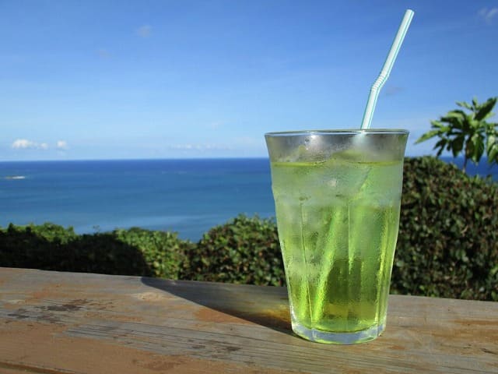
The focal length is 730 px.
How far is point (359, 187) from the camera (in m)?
0.430
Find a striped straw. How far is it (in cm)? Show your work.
Position in the image: (386, 68)
Edge pixels: (362, 128), (411, 9)
Apparent span = √((411 − 362)² + (128 − 9)²) = 129 px
Actual span ≈ 7.9 cm
Distance = focal length × actual span / apparent span = 730 × 7.9 / 129 = 44.7 cm
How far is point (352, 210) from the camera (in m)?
0.430
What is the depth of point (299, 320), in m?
0.440
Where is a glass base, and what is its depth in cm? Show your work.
Position in the image: (338, 336)
Edge pixels: (292, 330), (380, 335)
Apparent span = √((380 − 292)² + (335 − 330)²) = 88 px
Actual span ≈ 5.2 cm
Distance = focal length × actual span / apparent span = 730 × 5.2 / 88 = 43.1 cm
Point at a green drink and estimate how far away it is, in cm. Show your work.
Position in the image: (337, 228)
Edge pixels: (337, 132), (338, 342)
Apparent span = √((338 − 337)² + (342 − 132)²) = 210 px
Actual span ≈ 12.5 cm
Distance = focal length × actual span / apparent span = 730 × 12.5 / 210 = 43.5 cm
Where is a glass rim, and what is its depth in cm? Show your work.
Position in the image: (339, 132)
Edge pixels: (264, 133), (408, 130)
Apparent span = √((408 − 264)² + (133 − 130)²) = 144 px
Actual span ≈ 8.5 cm
Distance = focal length × actual span / apparent span = 730 × 8.5 / 144 = 43.1 cm
